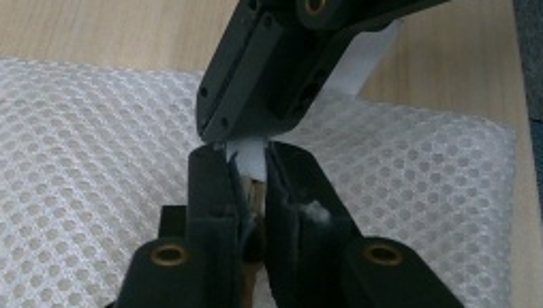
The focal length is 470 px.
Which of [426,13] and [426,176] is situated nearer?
[426,176]

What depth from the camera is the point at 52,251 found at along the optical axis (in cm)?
11.1

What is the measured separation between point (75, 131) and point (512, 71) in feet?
0.441

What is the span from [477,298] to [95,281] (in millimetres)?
92

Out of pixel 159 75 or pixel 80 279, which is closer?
pixel 80 279

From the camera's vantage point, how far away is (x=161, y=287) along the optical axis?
6.2cm

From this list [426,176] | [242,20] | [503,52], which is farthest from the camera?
[503,52]

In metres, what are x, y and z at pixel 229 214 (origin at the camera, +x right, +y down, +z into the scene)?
(-0.007, 0.010, 0.074)

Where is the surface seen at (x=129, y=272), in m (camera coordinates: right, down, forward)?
(-0.020, 0.017, 0.064)

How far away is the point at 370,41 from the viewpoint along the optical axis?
13.2 cm

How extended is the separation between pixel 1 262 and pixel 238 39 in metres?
0.081

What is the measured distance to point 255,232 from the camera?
92 millimetres

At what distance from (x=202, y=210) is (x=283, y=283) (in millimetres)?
19

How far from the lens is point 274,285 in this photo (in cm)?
8.7

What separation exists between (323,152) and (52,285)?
0.254 ft

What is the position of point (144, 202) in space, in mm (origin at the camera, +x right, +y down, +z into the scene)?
(-33, 13, 118)

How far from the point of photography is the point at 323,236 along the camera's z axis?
0.074 m

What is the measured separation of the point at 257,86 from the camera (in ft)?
0.345

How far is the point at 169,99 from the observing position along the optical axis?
0.130 m

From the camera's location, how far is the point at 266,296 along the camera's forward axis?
9.5cm

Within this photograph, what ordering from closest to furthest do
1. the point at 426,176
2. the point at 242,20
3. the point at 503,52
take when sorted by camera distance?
the point at 242,20 → the point at 426,176 → the point at 503,52

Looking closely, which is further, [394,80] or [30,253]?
[394,80]

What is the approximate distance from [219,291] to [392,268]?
0.088ft
